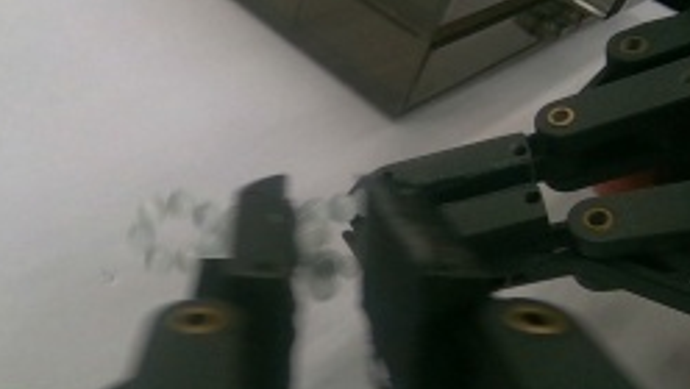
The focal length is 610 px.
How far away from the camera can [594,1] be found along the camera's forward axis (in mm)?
204

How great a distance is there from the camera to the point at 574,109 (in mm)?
138

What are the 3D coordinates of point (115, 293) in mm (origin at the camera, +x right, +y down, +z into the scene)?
(-62, 27, 156)

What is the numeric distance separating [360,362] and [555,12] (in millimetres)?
223

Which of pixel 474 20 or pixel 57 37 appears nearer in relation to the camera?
pixel 57 37

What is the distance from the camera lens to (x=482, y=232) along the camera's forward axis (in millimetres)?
108

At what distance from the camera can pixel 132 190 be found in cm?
18.4

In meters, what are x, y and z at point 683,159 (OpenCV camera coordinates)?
(0.072, -0.007, 0.140)

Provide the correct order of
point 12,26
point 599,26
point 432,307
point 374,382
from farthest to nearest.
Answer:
point 599,26, point 12,26, point 374,382, point 432,307

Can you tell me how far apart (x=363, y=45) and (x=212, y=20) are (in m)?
0.070

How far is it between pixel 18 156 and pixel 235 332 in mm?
144

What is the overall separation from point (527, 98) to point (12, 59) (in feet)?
0.741

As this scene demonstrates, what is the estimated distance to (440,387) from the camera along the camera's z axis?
76mm

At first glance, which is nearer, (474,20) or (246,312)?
(246,312)

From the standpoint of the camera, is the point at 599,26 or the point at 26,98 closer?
the point at 26,98

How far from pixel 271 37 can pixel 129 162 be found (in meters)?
0.105

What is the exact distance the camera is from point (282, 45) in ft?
0.877

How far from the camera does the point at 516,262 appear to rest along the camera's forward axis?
113mm

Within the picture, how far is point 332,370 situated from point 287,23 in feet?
0.535

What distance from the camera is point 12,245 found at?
0.156 metres

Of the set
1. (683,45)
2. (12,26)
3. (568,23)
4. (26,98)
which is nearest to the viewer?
(683,45)

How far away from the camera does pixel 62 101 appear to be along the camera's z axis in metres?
0.202

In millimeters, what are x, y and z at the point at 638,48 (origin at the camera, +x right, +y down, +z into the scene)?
(64, -32, 143)
